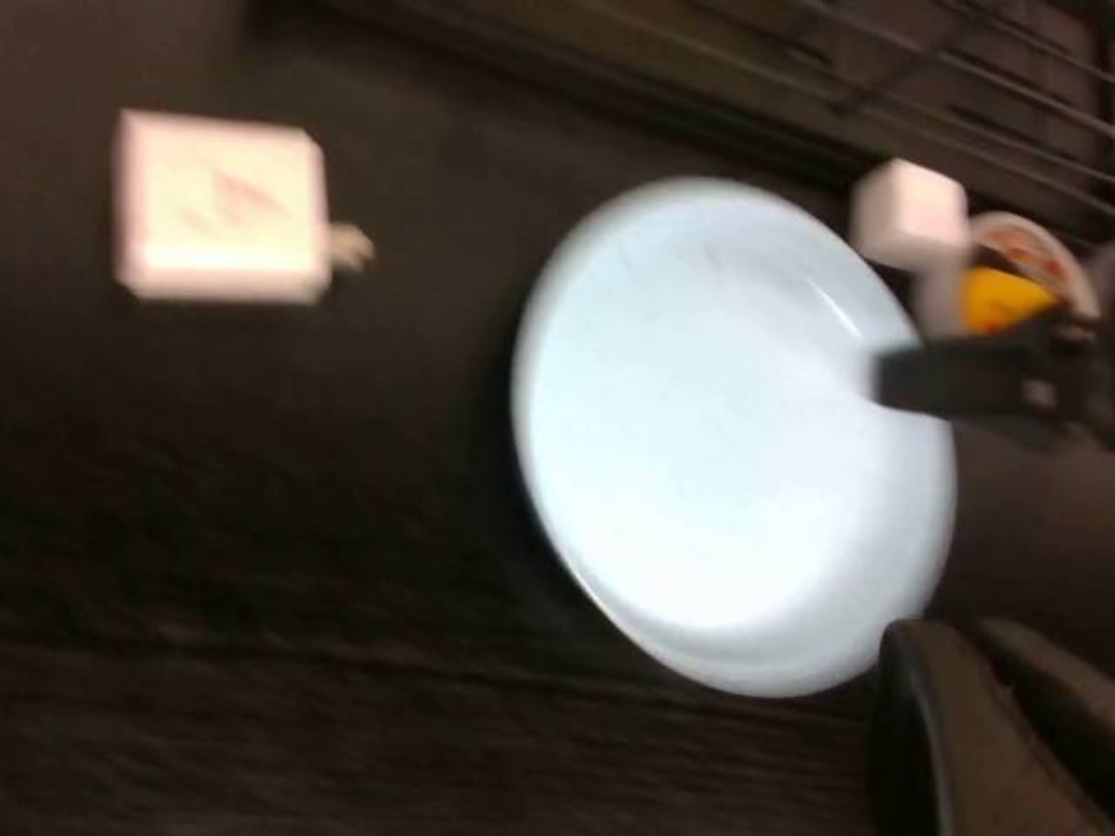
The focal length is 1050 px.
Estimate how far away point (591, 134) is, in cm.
41.6
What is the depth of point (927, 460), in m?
0.444
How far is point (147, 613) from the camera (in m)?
0.297
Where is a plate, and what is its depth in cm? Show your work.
Pixel: (744, 512)
Endpoints: (555, 258), (911, 614)
Apparent size = √((911 - 555)² + (614 - 258)²) = 503 px
Physical size ≈ 19.8 cm
Depth = focal length · physical size / apparent size = 1050 · 19.8 / 503 = 41.3 cm
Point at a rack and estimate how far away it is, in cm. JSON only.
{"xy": [985, 91], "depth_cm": 51.9}
